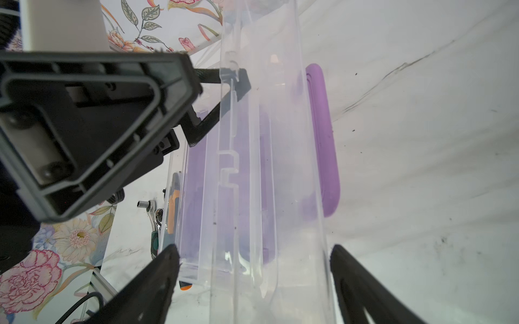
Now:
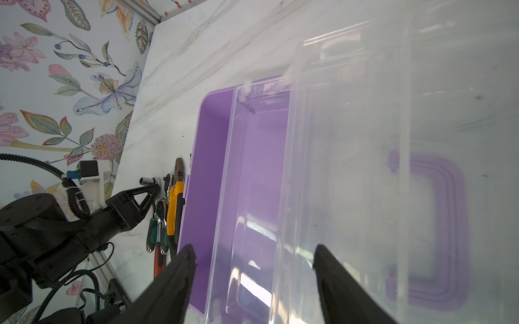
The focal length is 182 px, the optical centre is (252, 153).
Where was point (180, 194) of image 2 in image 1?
[177, 199]
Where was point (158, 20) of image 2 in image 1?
hidden
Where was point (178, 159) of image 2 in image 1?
[174, 174]
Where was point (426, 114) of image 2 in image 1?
[329, 105]
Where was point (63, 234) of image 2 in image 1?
moved
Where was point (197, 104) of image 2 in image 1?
hidden
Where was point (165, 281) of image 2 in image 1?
on the gripper
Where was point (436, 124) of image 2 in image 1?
[335, 110]
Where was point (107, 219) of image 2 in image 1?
moved
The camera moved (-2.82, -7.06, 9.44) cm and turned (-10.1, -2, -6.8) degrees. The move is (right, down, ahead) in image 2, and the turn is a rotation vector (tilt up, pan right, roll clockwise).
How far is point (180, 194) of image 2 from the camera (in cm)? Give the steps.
In image 1: (177, 199)
Lens distortion: small
Without the rotation = (177, 199) rotated by (10.1, 2, 6.8) degrees = (183, 157)
Shift in y = 157 - 194 = -37 px
Pixels from centre = 157 - 153 = 4 px
Depth = (focal length × move down - pixels from centre × move ahead) / shift = (182 × (-7.06) - 4 × 9.44) / (-37) = (-1284.92 - 37.76) / (-37) = -1322.68 / (-37) = 35.7 cm
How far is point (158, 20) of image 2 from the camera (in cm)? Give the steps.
In image 1: hidden, so can't triangulate
Estimated depth ≈ 64.6 cm
